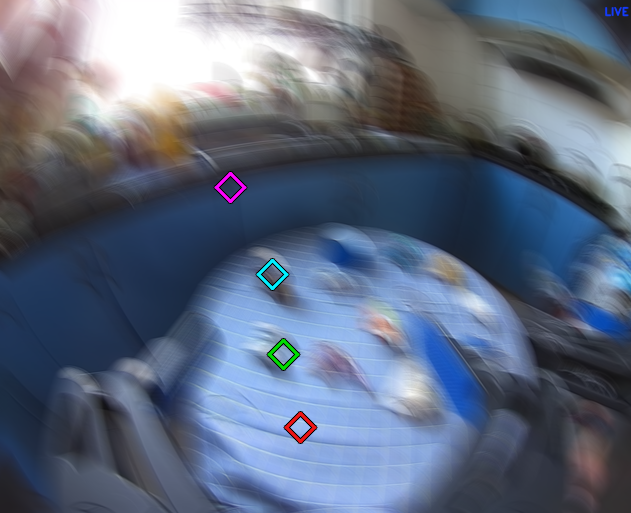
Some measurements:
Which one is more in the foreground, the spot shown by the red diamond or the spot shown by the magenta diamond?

the spot shown by the red diamond

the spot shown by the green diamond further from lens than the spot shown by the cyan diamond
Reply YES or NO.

NO

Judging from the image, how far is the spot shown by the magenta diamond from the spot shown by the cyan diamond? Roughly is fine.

about 0.25 m

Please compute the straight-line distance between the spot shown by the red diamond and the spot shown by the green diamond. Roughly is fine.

about 0.11 m

